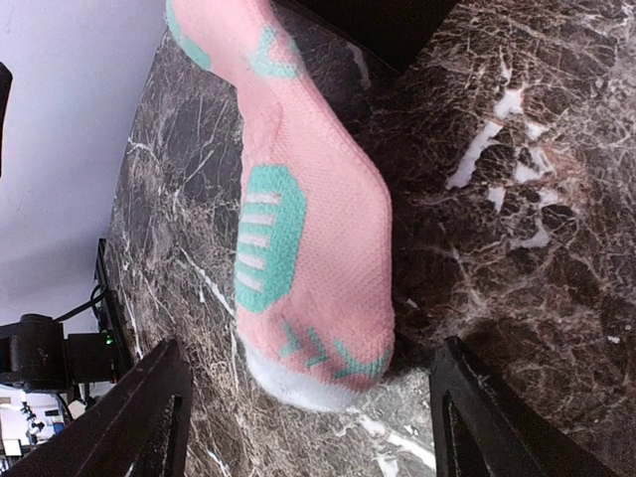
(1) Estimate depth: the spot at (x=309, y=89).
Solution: Estimated at 6.9 cm.
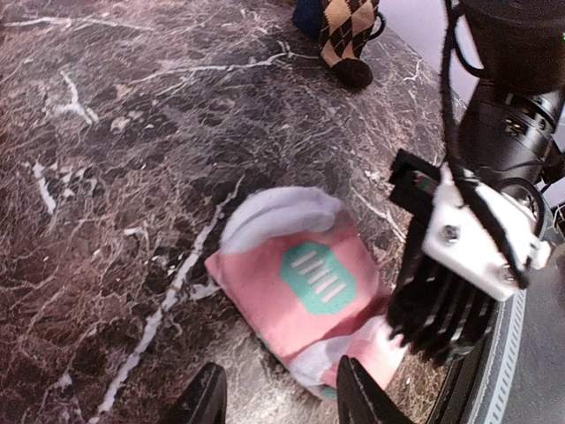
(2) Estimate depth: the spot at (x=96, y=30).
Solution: Estimated at 21.9 cm.
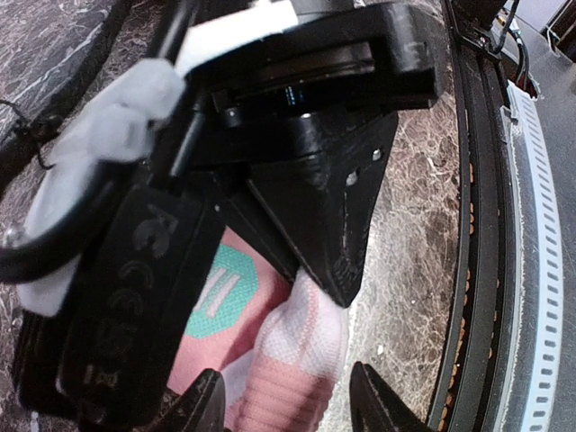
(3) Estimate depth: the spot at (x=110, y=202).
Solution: Estimated at 3.6 cm.
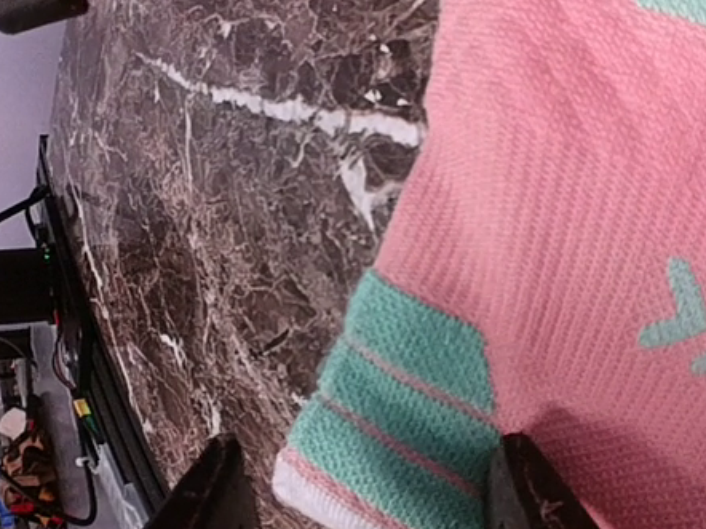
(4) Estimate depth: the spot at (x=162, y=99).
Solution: Estimated at 23.3 cm.
